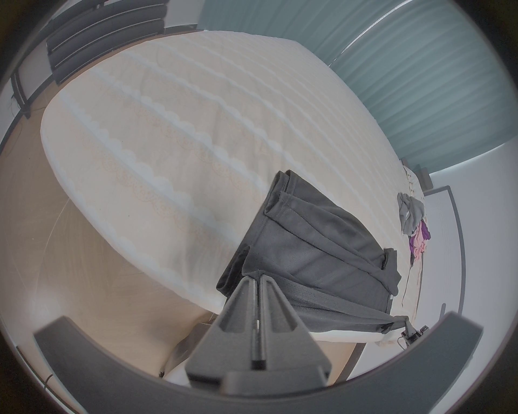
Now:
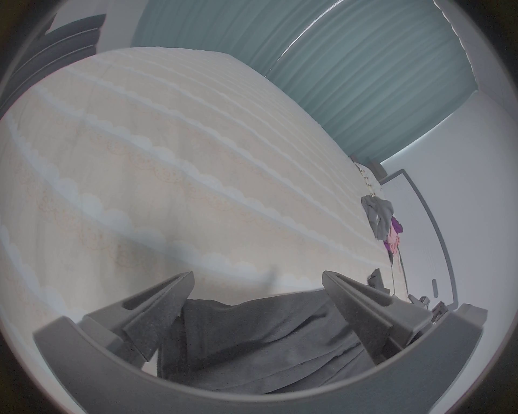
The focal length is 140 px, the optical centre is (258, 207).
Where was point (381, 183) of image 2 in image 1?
[425, 194]
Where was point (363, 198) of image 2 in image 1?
[399, 194]
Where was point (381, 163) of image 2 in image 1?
[430, 175]
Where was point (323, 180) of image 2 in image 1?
[364, 161]
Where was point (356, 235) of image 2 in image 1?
[382, 212]
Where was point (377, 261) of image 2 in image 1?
[397, 246]
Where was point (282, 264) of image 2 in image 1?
[329, 187]
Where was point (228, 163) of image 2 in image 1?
[307, 128]
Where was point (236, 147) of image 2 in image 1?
[311, 121]
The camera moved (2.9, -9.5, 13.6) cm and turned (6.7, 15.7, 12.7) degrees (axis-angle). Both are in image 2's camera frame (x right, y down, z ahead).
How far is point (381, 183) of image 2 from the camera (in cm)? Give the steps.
Match in image 1: (425, 194)
Lens distortion: too large to triangulate
Estimated depth ≈ 132.7 cm
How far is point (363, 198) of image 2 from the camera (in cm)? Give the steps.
Match in image 1: (399, 194)
Lens distortion: too large to triangulate
Estimated depth ≈ 58.8 cm
